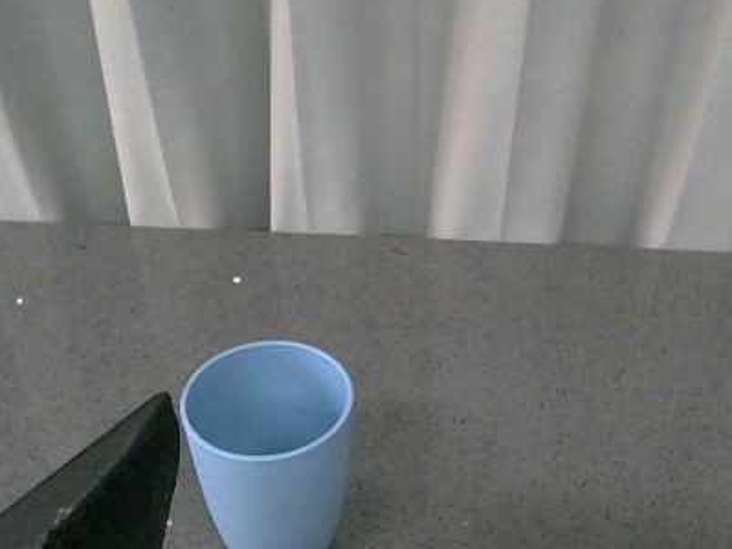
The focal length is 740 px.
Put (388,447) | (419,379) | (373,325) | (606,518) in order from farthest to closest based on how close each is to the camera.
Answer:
(373,325)
(419,379)
(388,447)
(606,518)

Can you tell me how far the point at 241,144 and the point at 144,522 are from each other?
61.8cm

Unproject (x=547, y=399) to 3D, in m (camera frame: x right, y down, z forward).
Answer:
(0.125, 0.086, 0.497)

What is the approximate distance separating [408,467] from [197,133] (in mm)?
364

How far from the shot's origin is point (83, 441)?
0.47 meters

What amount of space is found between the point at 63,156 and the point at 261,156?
0.19 m

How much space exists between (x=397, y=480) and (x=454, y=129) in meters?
0.31

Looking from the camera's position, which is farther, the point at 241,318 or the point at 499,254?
the point at 499,254

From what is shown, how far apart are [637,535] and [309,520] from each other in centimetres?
18.7

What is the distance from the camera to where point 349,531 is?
407mm

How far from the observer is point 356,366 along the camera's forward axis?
1.733ft

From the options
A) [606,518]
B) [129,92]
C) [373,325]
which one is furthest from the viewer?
[129,92]

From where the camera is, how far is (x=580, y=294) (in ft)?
1.99

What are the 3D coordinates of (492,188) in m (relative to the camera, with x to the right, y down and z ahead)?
(0.113, -0.077, 0.647)

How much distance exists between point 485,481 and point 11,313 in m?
0.40

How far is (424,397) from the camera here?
0.50 m

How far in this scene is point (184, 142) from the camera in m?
0.65

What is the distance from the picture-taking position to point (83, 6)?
60.7 centimetres

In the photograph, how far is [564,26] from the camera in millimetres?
557

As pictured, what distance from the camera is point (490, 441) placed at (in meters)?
0.46

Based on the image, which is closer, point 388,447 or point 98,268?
point 388,447

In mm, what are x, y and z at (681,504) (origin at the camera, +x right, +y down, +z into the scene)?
(184, 134, 417)

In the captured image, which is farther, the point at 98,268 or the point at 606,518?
the point at 98,268
